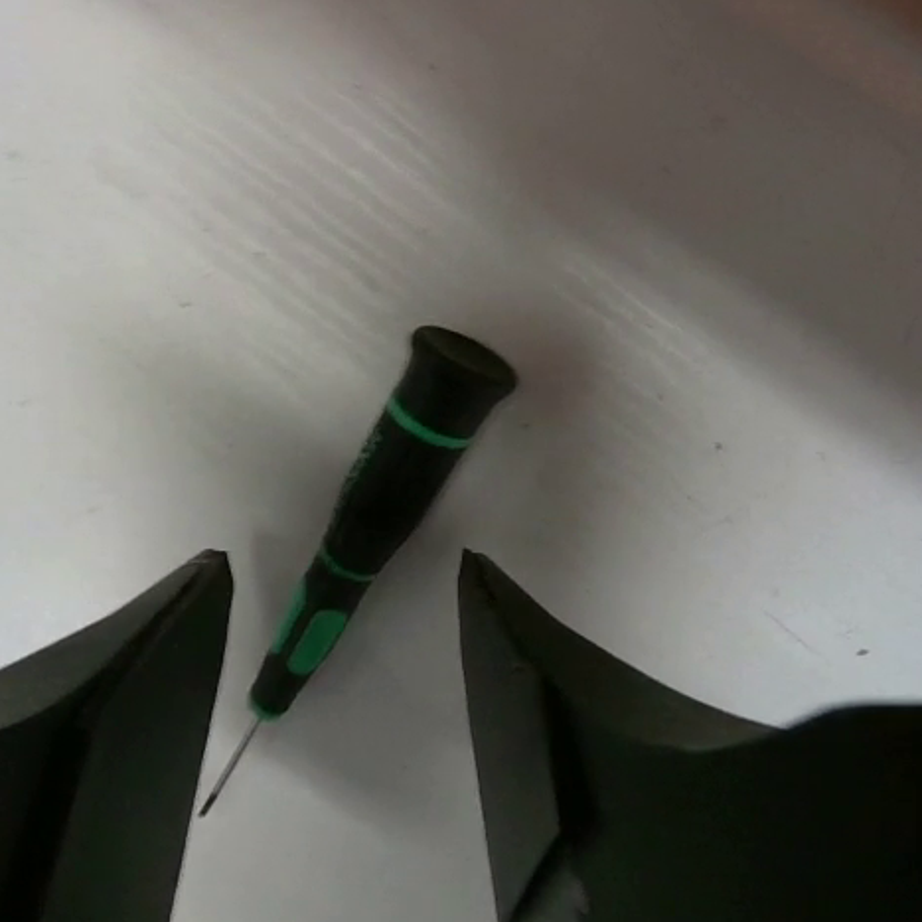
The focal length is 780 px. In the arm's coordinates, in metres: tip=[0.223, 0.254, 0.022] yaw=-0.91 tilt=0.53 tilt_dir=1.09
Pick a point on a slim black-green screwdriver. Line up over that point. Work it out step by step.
Slim black-green screwdriver: at (378, 492)
Where the gripper would land: (342, 571)
Offset right in the picture ~ 0.007 m
Offset up in the picture ~ 0.019 m
Picture right, in the arm's axes = (cos(yaw), sin(yaw)) = (cos(-0.91), sin(-0.91)) = (0.614, -0.790)
Picture up, in the arm's axes = (-sin(yaw), cos(yaw)) = (0.790, 0.614)
Move = offset right * picture right + offset up * picture up = 0.007 * (0.614, -0.790) + 0.019 * (0.790, 0.614) = (0.019, 0.006) m
Goal = tip + move = (0.223, 0.254) + (0.019, 0.006) = (0.242, 0.260) m
Distance to move = sqrt(0.019**2 + 0.006**2) = 0.01992 m
Lined up already (within 0.02 m)? 0.01992 < 0.02, so yes
